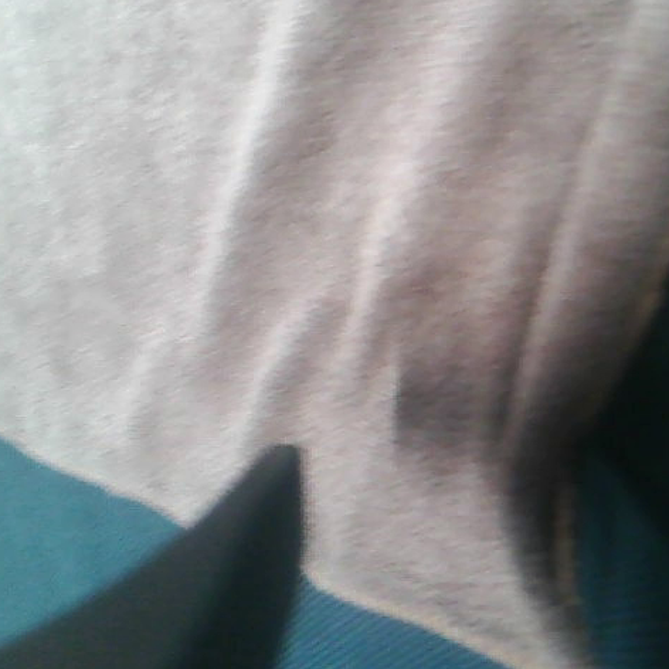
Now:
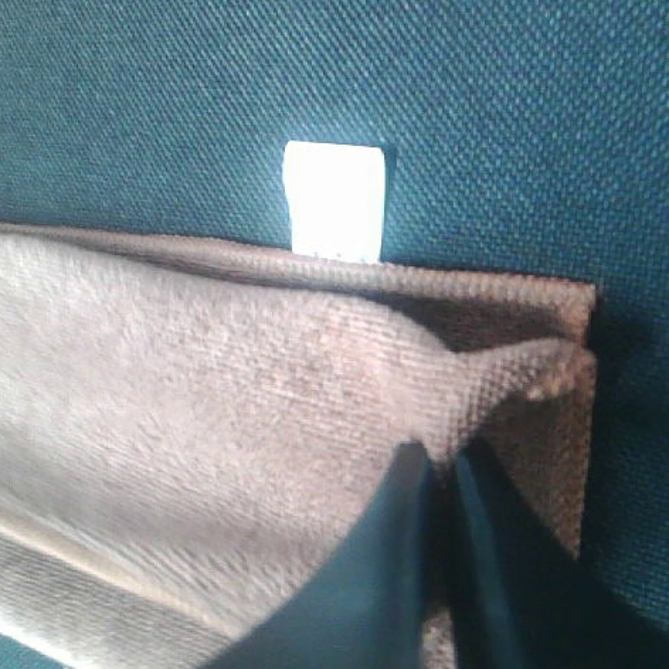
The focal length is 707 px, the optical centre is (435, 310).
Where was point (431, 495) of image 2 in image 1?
on the gripper
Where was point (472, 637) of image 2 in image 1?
on the gripper
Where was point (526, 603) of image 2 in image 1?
on the gripper
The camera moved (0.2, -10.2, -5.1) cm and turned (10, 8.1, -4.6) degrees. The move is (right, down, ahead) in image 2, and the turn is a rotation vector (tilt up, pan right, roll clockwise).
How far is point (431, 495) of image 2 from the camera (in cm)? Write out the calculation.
Same point in image 1: it moves with the camera, so can't triangulate
Estimated depth ~ 10.1 cm
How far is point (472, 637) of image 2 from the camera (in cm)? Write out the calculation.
Same point in image 1: it moves with the camera, so can't triangulate
Estimated depth ~ 8.5 cm
